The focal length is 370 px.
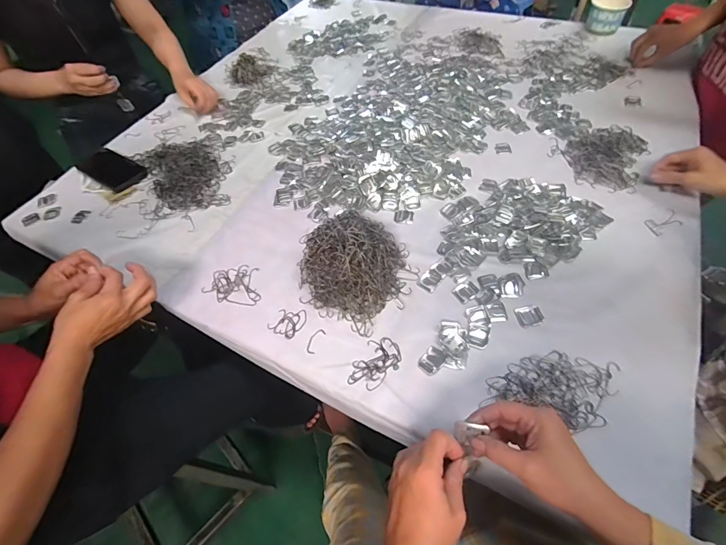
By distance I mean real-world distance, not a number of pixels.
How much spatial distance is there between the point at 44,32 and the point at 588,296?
1.287 metres

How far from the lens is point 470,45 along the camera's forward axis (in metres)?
1.005

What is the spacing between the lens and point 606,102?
2.655ft

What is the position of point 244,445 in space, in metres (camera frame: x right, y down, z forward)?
(-0.357, 0.523, 1.150)

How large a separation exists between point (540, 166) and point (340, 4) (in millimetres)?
983

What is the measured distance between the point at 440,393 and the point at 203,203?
1.895 ft

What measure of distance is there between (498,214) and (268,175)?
47.1 centimetres

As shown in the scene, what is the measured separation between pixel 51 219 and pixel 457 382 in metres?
0.845

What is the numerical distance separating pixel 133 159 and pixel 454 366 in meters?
0.831

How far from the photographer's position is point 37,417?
41.4cm

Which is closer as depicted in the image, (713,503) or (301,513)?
(713,503)

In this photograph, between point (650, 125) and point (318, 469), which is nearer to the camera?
point (650, 125)

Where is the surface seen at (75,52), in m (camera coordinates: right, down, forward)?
(-0.706, -0.542, 0.920)

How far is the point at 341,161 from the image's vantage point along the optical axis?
740 mm

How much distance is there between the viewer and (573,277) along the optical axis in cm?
56.7

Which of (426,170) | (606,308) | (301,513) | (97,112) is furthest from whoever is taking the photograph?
(301,513)

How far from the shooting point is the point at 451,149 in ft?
2.474

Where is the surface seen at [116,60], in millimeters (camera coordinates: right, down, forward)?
(-652, -562, 989)

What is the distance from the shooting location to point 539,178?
27.06 inches

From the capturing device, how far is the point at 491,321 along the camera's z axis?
1.764ft

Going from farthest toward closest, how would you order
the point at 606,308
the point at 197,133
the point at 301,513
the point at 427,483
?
the point at 301,513
the point at 197,133
the point at 606,308
the point at 427,483

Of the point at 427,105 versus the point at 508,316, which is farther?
the point at 427,105

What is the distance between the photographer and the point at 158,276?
2.161 feet
